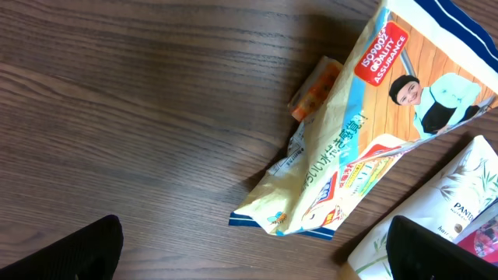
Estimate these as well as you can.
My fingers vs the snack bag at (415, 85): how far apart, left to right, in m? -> Should be 0.094 meters right.
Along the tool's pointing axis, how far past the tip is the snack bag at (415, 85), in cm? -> Estimated 7.0 centimeters.
